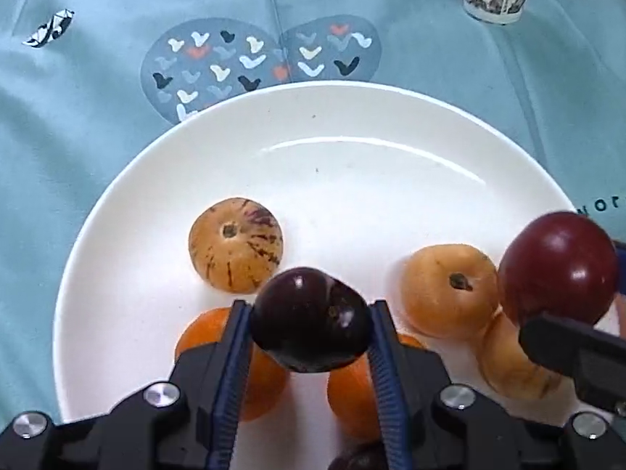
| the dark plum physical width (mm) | 31 |
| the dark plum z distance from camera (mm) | 105 |
